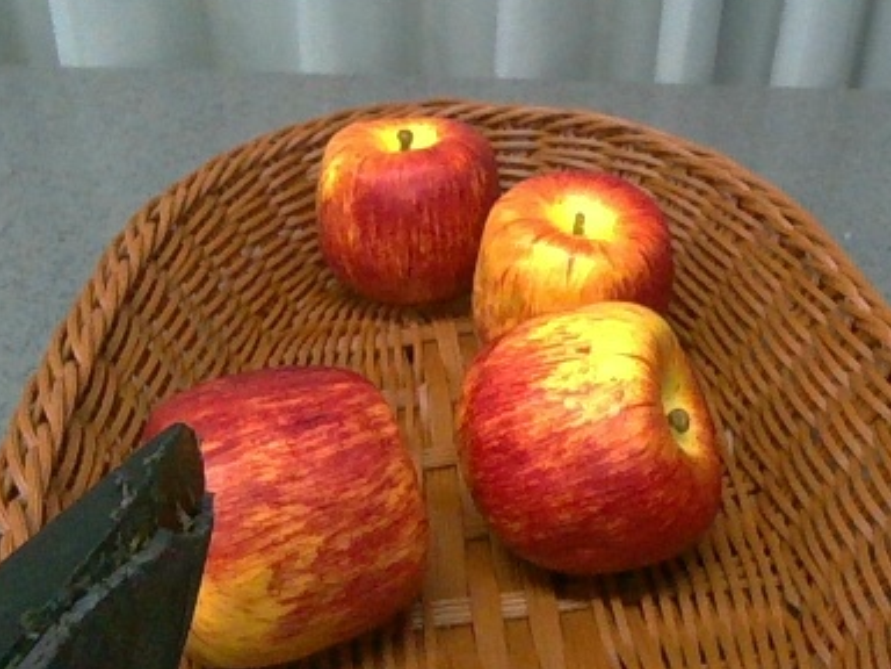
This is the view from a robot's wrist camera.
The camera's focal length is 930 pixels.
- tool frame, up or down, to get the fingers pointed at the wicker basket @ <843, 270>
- Down
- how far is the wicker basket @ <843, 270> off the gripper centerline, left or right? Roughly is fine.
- Right: 4 in
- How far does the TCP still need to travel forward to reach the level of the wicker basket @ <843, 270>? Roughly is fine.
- 7 in
